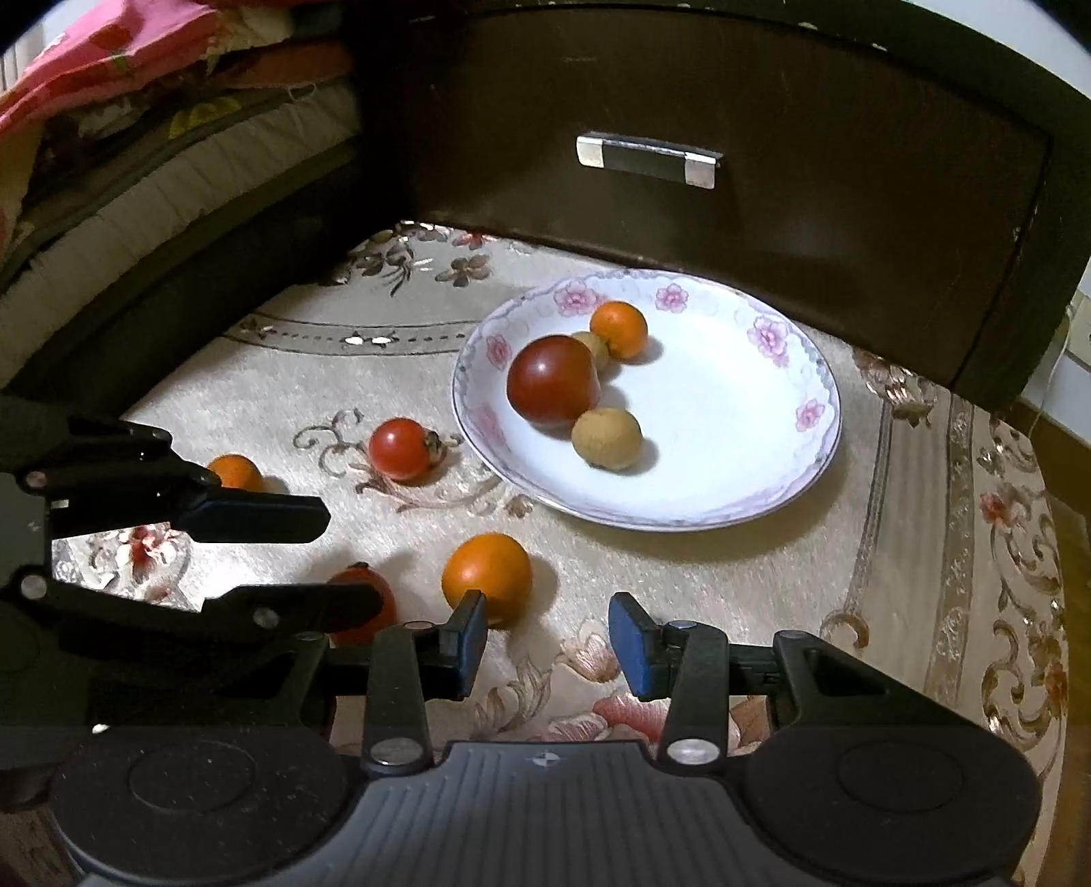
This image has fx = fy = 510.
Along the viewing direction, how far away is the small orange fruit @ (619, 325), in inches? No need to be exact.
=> 10
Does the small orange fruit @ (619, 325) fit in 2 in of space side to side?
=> yes
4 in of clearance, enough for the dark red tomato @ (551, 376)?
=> yes
